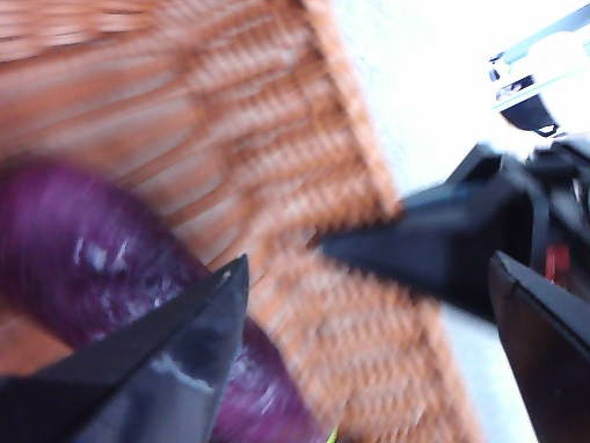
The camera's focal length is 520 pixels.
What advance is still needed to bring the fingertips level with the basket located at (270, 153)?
Approximately 12.5 cm
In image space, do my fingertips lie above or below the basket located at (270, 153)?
Below
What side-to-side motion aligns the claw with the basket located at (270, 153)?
Left by 4.8 cm
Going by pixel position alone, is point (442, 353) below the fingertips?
Yes
